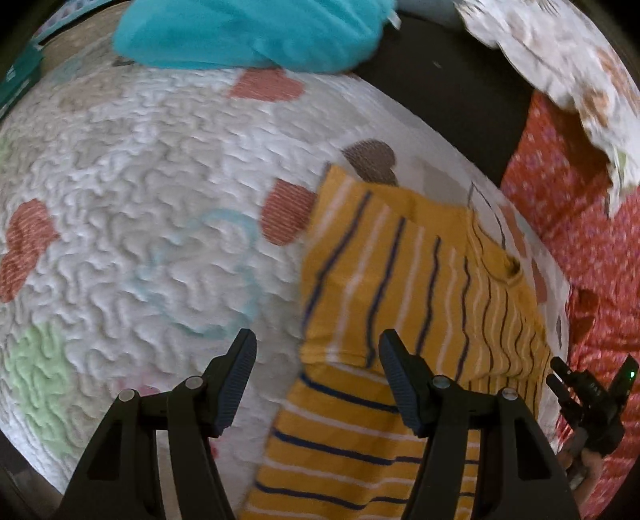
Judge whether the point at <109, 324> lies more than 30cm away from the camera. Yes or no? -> no
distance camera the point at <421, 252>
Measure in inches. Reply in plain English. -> The point at <421, 252> sits 7.7in from the camera.
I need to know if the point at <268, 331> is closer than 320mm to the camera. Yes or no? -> yes
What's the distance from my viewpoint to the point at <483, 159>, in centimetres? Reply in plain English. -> The range from the camera to the point at <483, 159> is 34.8cm.
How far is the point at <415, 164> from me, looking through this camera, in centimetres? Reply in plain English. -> In this image, the depth of the point at <415, 164> is roughly 26.5cm.
